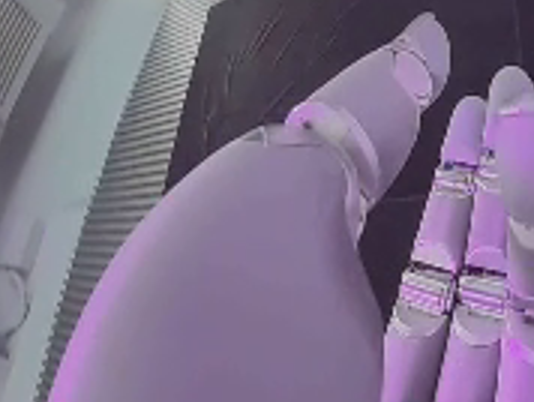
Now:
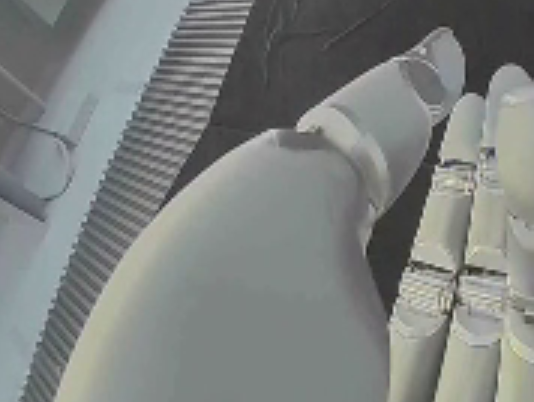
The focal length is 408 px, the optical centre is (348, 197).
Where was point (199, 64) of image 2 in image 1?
[141, 165]
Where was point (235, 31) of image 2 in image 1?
[172, 125]
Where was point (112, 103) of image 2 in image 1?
[61, 224]
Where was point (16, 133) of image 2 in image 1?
out of view
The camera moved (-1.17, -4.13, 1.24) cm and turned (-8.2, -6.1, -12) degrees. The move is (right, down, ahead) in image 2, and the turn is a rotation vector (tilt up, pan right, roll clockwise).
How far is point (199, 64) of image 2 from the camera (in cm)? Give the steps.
Same point in image 1: (141, 165)
Lens distortion: too large to triangulate
Depth by eye ≈ 150.8 cm
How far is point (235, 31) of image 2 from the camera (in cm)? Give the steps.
Same point in image 1: (172, 125)
Lens distortion: too large to triangulate
Depth by eye ≈ 148.6 cm
